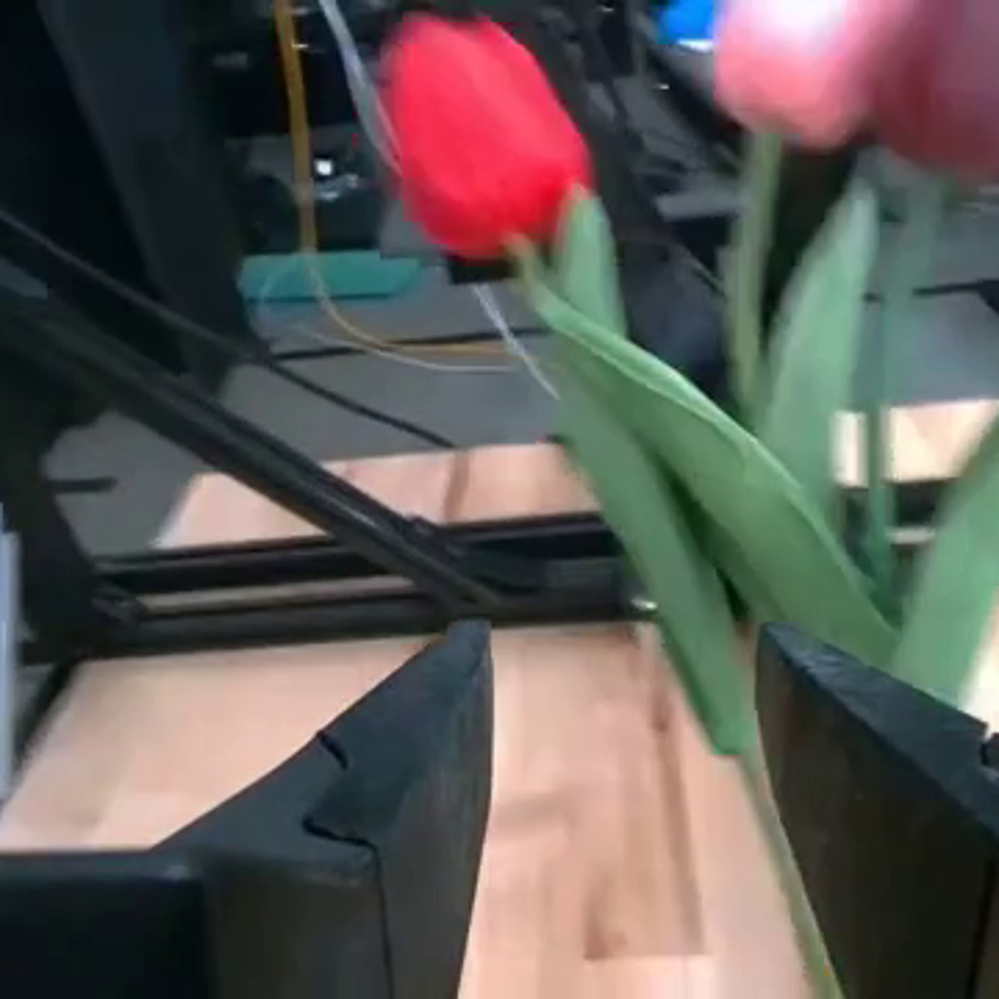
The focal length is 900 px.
What depth would a depth sensor at the camera report for the long leaf at (817, 351) in millimetres?
About 172 millimeters.
Tell me how to nudge the arm so it's aiming right at the long leaf at (817, 351). I need it in millimetres.
40 millimeters to the right, 22 millimeters up.
